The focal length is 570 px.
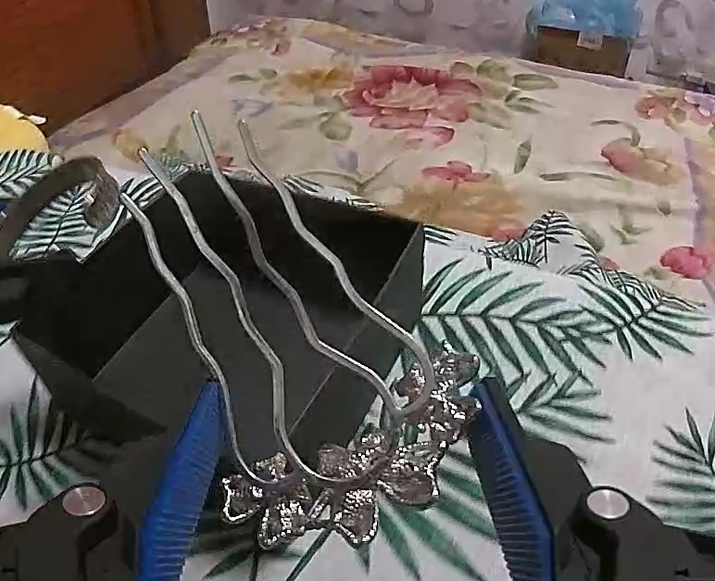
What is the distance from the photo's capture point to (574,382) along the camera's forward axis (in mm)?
241

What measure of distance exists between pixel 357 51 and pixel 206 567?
1.269m

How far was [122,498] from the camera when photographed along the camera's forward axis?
0.265 ft

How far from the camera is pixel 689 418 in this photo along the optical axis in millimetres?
219

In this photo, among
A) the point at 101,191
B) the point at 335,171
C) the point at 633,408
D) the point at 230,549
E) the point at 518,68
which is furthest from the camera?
the point at 518,68

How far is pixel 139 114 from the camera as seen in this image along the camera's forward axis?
0.978m

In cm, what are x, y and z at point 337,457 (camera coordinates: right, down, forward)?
(-0.4, 3.9, 12.8)

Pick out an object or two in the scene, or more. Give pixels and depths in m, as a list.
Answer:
- silver hair fork (339, 474): 0.127 m

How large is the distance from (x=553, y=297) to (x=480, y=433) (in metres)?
0.180

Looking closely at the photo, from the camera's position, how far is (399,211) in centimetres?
79.8

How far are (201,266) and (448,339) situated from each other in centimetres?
13.4

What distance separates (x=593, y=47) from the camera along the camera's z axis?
152.8 centimetres

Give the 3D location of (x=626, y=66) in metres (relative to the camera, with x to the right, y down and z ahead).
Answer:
(0.858, -0.694, 1.562)

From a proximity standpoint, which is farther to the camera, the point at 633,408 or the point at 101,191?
the point at 633,408

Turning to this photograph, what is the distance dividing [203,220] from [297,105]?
2.850 ft

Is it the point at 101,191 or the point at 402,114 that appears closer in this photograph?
the point at 101,191

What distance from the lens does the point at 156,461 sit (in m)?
0.090

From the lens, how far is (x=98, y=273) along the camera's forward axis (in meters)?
0.238
